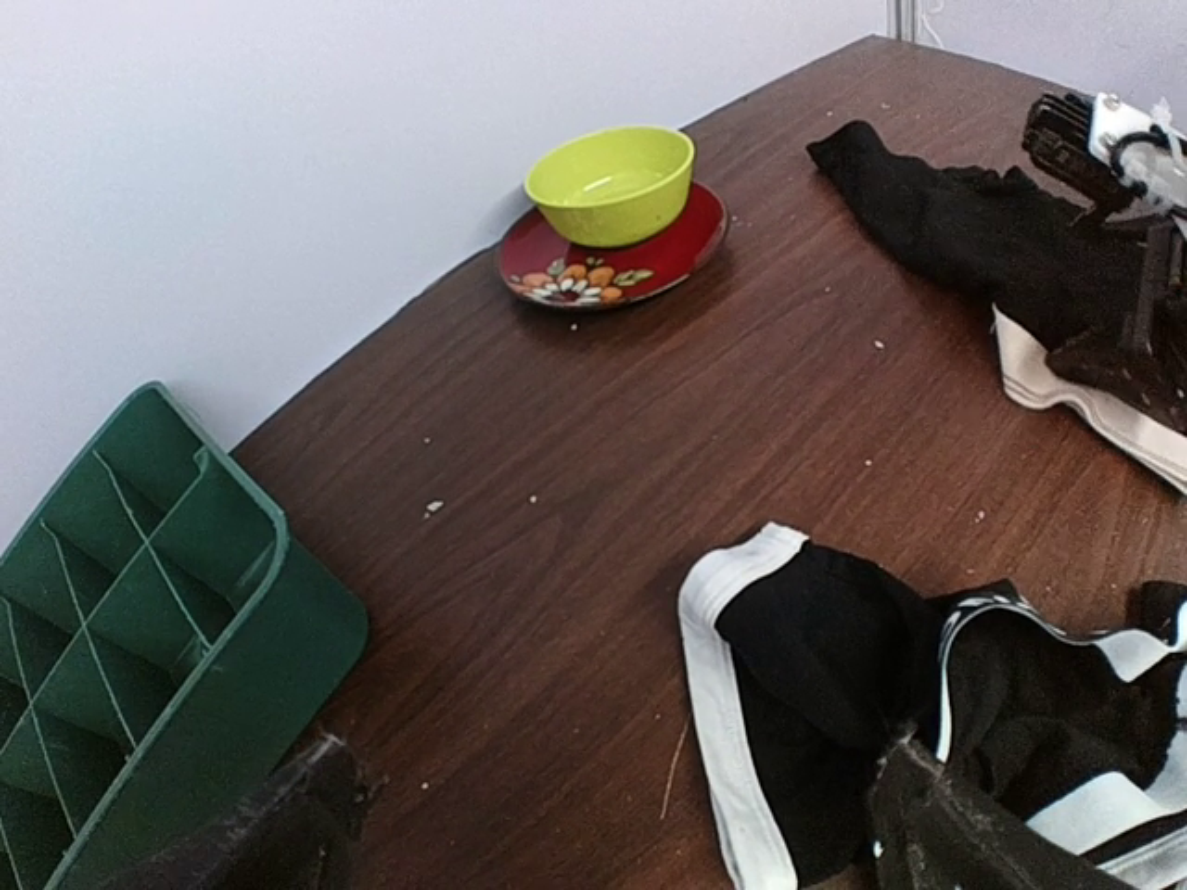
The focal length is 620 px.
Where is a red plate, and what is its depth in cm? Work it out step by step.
Pixel: (553, 273)
Edges: (499, 271), (724, 233)
Size in pixels = √((724 - 499)² + (271 - 233)²) = 228 px
Actual size ≈ 14.8 cm
Depth = focal length × actual size / size in pixels = 620 × 14.8 / 228 = 40.2 cm
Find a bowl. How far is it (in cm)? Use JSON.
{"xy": [583, 177], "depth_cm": 41.5}
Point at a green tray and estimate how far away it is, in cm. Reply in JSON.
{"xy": [178, 638], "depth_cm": 28.5}
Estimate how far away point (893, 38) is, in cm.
62.2
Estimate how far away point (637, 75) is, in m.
0.457
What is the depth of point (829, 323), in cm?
33.0
